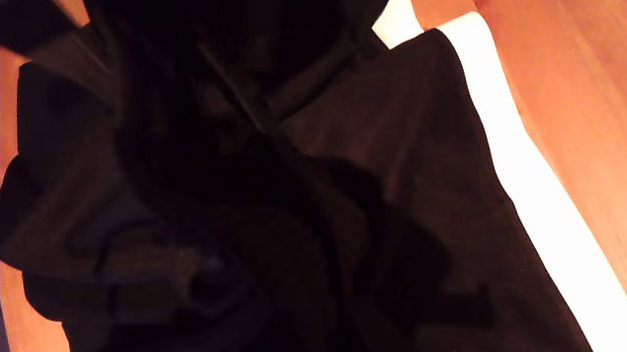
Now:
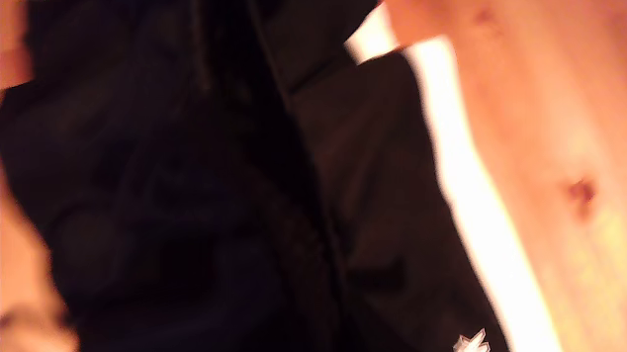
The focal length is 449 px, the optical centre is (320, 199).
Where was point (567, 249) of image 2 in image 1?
out of view
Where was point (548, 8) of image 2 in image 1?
out of view
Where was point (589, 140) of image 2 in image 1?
out of view
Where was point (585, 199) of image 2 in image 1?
out of view
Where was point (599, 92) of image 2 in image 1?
out of view
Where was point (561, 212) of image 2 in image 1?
out of view
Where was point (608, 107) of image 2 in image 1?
out of view
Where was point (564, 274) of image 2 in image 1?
out of view
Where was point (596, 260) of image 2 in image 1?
out of view
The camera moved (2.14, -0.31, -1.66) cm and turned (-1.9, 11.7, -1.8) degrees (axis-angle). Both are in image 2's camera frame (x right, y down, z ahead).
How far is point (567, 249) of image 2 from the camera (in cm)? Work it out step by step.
Same point in image 1: out of view, so can't triangulate
Depth ~ 33.2 cm
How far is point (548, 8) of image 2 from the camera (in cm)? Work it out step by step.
Same point in image 1: out of view, so can't triangulate
Depth ~ 37.3 cm
